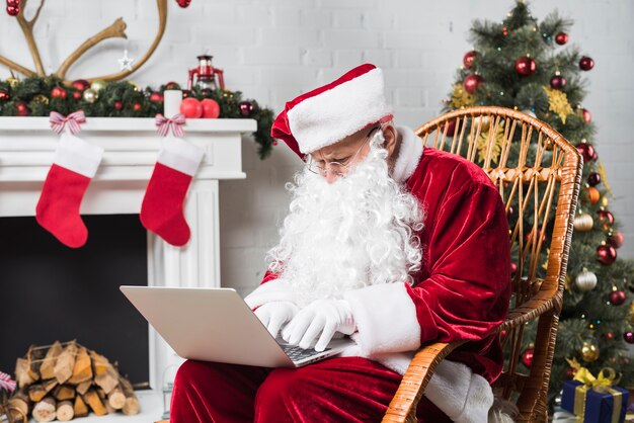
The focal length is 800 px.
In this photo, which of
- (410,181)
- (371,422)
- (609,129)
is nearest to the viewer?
(371,422)

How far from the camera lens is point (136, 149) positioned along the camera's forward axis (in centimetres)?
271

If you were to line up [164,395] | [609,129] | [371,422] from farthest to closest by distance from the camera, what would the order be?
[609,129], [164,395], [371,422]

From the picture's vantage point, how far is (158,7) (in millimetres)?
2883

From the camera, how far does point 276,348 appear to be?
133 centimetres

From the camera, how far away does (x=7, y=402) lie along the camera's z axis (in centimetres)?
252

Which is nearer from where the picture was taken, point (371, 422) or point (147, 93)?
point (371, 422)

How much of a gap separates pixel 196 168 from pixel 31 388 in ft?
3.11

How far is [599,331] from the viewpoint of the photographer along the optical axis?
281 centimetres

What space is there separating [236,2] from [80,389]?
5.05 ft

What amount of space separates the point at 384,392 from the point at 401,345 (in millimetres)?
86

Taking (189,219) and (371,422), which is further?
(189,219)

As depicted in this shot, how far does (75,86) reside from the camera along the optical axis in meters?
2.67

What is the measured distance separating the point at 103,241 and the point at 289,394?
1.88 metres

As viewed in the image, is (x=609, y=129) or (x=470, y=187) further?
(x=609, y=129)

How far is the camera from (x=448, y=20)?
11.0 ft

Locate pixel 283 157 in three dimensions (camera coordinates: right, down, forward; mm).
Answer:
(-134, -215, 3178)

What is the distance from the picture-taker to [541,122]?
1.85 meters

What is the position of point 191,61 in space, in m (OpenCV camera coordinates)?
(-0.47, -0.57, 3.04)

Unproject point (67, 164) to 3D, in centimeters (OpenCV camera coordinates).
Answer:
(-81, -15, 261)

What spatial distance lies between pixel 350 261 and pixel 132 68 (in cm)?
158

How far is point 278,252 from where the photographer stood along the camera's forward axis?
1.89 m

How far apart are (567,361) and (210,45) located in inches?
68.7
